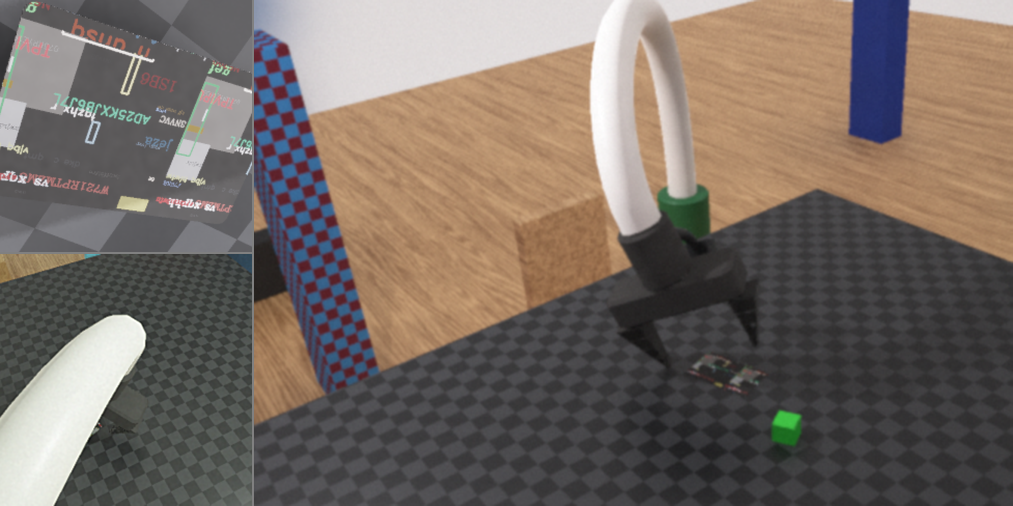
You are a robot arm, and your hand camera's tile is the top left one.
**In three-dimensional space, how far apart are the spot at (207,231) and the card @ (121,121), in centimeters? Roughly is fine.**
6 cm.

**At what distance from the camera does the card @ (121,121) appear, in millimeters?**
133 mm.

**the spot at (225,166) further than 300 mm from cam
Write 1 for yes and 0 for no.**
0

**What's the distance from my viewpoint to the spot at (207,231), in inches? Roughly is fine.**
6 in.

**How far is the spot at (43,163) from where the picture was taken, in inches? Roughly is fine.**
5 in.

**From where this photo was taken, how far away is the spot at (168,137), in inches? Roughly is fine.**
6 in.

